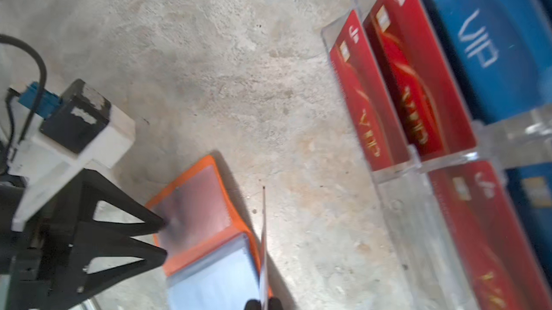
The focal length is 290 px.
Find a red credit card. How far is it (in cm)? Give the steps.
Location: (380, 133)
Edges: (341, 32), (392, 165)
Size in pixels = sqrt((392 - 341)**2 + (165 - 32)**2) = 142 px
True size ~ 8.5 cm
Depth = focal length * true size / size in pixels = 290 * 8.5 / 142 = 17.4 cm
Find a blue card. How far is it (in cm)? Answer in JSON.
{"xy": [513, 72], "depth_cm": 10.8}
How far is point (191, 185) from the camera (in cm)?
27.3
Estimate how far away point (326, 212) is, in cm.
21.8
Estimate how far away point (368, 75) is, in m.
0.163
